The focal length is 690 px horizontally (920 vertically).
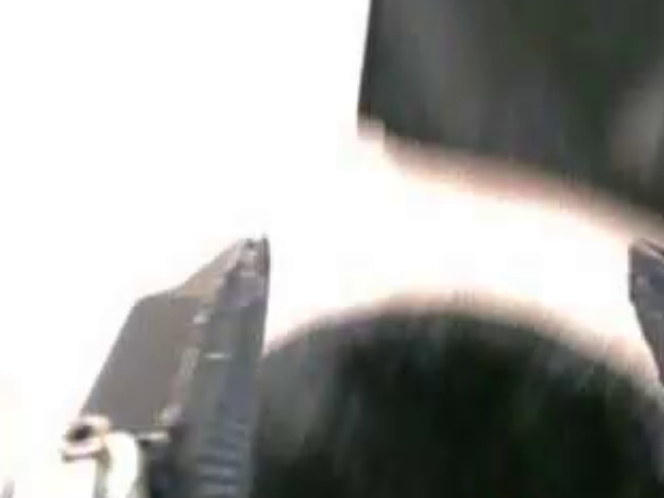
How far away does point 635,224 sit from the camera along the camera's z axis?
1.287ft

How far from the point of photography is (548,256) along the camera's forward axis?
1.379ft

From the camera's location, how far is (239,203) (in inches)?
21.52

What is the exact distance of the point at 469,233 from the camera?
438 mm

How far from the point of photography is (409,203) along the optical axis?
45.0 centimetres

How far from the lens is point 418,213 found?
0.45m
